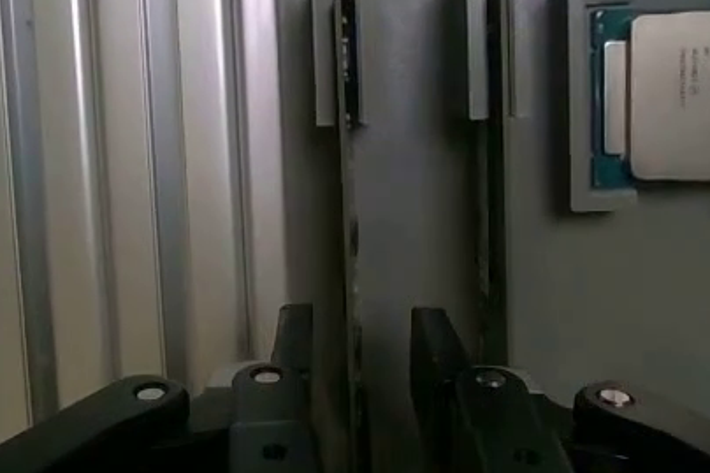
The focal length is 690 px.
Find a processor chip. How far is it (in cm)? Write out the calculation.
Position in the image: (702, 69)
Edges: (703, 11), (703, 180)
Apparent size = 180 - 11 = 169 px
Physical size ≈ 4.3 cm
Distance = focal length * physical size / apparent size = 690 * 4.3 / 169 = 17.6 cm
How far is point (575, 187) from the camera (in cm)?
18.0
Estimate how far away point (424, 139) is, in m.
0.19
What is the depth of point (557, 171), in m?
0.19
